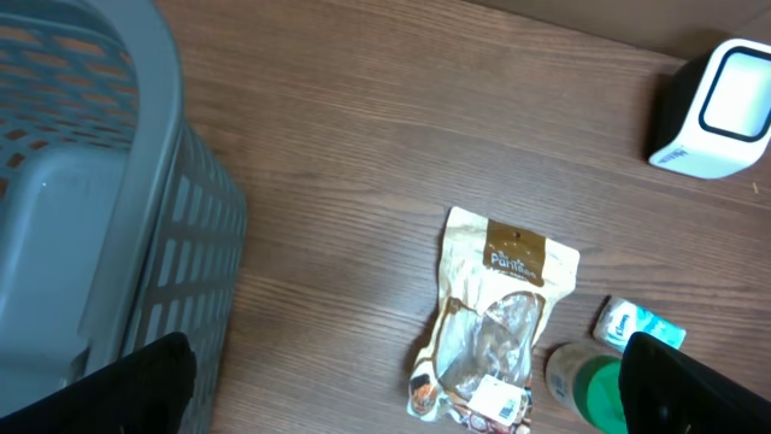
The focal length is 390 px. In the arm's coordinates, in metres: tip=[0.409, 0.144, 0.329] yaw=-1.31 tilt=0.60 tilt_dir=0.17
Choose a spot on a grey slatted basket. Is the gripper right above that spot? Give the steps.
Grey slatted basket: pixel (124, 204)
Spot straight below the gripper: (366, 293)
Error right in the picture ≈ -0.100 m
Error up in the picture ≈ 0.046 m
Picture right, in the arm's axes = (cos(yaw), sin(yaw)) = (cos(-1.31), sin(-1.31)) = (0.258, -0.966)
Picture up, in the arm's axes = (-sin(yaw), cos(yaw)) = (0.966, 0.258)
Move = error right × picture right + error up × picture up = -0.100 × (0.258, -0.966) + 0.046 × (0.966, 0.258) = (0.019, 0.108) m
Target = tip + move = (0.409, 0.144) + (0.019, 0.108) = (0.428, 0.252) m
Distance to move = √(0.019² + 0.108²) = 0.110 m
Lined up (within 0.02 m)? 0.110 ≥ 0.02, so no
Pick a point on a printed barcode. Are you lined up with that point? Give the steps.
Printed barcode: pixel (507, 410)
Spot straight below the gripper: (366, 293)
Error right in the picture ≈ 0.142 m
Error up in the picture ≈ -0.113 m
Picture right, in the arm's axes = (cos(yaw), sin(yaw)) = (cos(-1.31), sin(-1.31)) = (0.258, -0.966)
Picture up, in the arm's axes = (-sin(yaw), cos(yaw)) = (0.966, 0.258)
Move = error right × picture right + error up × picture up = 0.142 × (0.258, -0.966) + (-0.113) × (0.966, 0.258) = (-0.073, -0.166) m
Target = tip + move = (0.409, 0.144) + (-0.073, -0.166) = (0.336, -0.022) m
Distance to move = √((-0.073)² + (-0.166)²) = 0.181 m
Lined up (within 0.02 m)? 0.181 ≥ 0.02, so no
